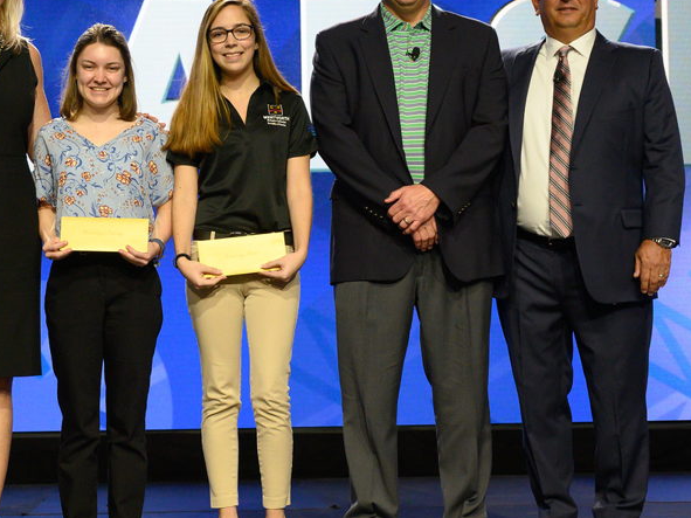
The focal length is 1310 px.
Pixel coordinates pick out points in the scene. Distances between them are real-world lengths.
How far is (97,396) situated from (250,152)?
0.74 meters

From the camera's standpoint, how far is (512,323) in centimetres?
345

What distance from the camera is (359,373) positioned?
332 centimetres

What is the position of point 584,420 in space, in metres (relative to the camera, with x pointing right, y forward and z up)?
(1.00, 5.59, -0.68)

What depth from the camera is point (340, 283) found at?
3.35 meters

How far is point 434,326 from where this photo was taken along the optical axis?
3329mm

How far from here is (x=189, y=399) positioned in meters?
5.35

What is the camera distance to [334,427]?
5398 mm

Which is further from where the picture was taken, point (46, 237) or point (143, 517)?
point (143, 517)

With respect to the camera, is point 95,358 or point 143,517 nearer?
point 95,358

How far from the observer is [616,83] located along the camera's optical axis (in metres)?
3.41

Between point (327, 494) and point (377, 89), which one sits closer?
point (377, 89)

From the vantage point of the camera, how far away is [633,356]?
3401 mm

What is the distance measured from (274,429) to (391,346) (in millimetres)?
362

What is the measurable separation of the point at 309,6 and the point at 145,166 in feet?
7.55

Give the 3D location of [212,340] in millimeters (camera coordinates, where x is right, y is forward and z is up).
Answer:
(-335, 3275, -205)

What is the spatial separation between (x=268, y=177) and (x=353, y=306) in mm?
394

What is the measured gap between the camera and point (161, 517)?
167 inches

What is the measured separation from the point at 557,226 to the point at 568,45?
19.3 inches

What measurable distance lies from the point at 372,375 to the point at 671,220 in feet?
2.83

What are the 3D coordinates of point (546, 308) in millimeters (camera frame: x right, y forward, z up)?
(519, 3421, -127)
